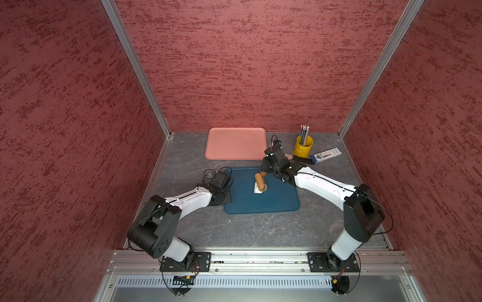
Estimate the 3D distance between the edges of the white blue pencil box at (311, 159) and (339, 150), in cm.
19.7
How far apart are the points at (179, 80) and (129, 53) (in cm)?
23.4
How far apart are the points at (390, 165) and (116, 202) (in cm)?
124.9
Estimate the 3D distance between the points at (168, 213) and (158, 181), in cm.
63.7
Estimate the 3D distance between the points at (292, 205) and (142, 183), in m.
0.805
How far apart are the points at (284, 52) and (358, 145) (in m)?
0.702
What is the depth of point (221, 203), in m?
0.827
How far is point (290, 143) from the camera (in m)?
1.187
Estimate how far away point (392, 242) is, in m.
0.847
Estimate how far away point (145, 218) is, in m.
0.422
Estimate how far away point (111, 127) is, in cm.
75.5
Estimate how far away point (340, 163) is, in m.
1.085
